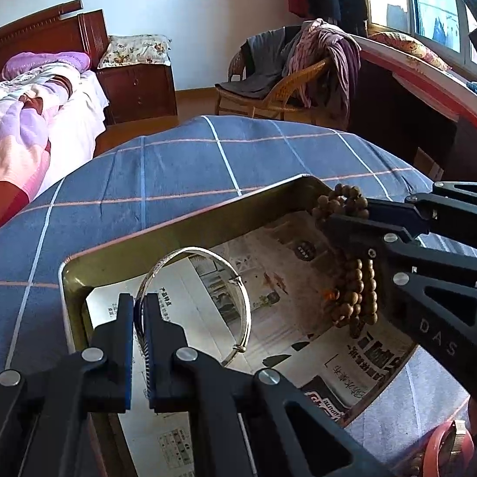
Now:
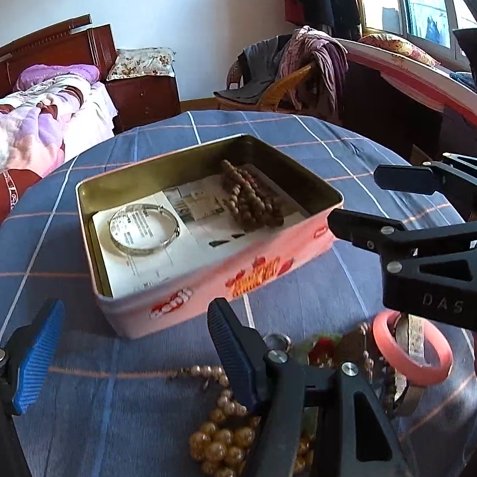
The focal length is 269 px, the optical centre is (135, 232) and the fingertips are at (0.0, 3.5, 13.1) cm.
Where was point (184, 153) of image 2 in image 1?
[223, 208]
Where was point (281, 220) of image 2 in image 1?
[362, 322]
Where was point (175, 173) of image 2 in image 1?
[207, 230]
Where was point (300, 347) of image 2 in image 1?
out of view
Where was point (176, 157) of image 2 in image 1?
[211, 213]
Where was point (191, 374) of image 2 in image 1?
out of view
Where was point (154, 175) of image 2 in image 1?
[176, 236]
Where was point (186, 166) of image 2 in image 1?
[223, 220]
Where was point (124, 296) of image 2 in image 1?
out of view
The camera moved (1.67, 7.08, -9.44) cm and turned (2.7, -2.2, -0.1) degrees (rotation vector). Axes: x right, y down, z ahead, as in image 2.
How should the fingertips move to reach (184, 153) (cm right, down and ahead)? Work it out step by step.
Match in image 1: (223, 208)
Lens distortion: small
With the camera's turn undone = (223, 208) rotated by (-2.7, 2.2, 0.1) degrees = (234, 221)
Disparity in y = 221 - 153 = 68 px
Pixels from centre = 221 - 232 = -11 px
Depth = (focal length * move down - pixels from centre * move ahead) / disparity = (269 * 7.08 - (-11) * (-9.44)) / 68 = (1904.52 - 103.84) / 68 = 1800.68 / 68 = 26.5 cm
Right of the camera: about 5.1 cm
Down from the camera: about -8.1 cm
Offset = (right, down, depth) - fingertips = (5.1, -8.1, 26.5) - (0.0, 3.5, 13.1) = (5.1, -11.6, 13.4) cm
Between the fingers? no
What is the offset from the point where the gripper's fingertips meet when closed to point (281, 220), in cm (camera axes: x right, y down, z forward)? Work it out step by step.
Match in image 1: (362, 322)
Lens distortion: too large to triangulate
Estimated depth: about 20.8 cm
Right of the camera: about 12.7 cm
Down from the camera: about -1.0 cm
Offset = (right, down, depth) - fingertips = (12.7, -1.0, 20.8) - (0.0, 3.5, 13.1) = (12.7, -4.5, 7.7) cm
Between the fingers? no
